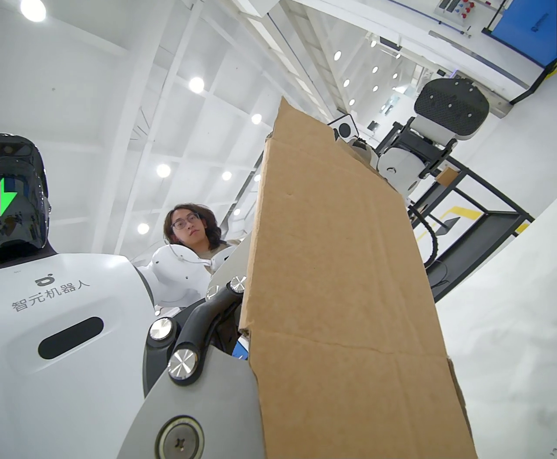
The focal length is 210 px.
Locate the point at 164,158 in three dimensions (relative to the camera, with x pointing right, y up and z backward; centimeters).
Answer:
(-168.3, 124.2, -377.2)

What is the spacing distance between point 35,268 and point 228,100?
4536 mm

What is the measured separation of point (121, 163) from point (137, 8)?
6.815 ft

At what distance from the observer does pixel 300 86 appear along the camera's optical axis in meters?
4.72

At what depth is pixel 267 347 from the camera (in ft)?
0.20

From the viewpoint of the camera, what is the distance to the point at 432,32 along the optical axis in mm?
2354

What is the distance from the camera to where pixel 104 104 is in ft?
9.30

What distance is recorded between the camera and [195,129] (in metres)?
3.86

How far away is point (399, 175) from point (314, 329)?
0.19m

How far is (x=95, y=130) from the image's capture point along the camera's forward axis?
293.6 centimetres

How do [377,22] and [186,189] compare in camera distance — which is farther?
[186,189]

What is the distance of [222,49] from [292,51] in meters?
1.29

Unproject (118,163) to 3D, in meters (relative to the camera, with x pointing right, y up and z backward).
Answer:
(-2.114, 0.987, -3.195)

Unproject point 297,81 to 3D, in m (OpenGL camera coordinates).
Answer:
(0.904, 3.341, -4.601)

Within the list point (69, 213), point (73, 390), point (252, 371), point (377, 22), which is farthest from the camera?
point (69, 213)

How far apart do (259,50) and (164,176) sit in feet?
9.95

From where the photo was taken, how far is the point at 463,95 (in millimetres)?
143

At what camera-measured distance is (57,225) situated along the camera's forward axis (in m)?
3.23

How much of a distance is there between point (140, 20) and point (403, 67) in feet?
18.70

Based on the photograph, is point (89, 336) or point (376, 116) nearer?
point (89, 336)

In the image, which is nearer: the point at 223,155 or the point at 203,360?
the point at 203,360

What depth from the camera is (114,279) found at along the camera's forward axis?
307mm

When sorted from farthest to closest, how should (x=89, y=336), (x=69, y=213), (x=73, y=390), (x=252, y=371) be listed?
(x=69, y=213) > (x=89, y=336) > (x=73, y=390) > (x=252, y=371)
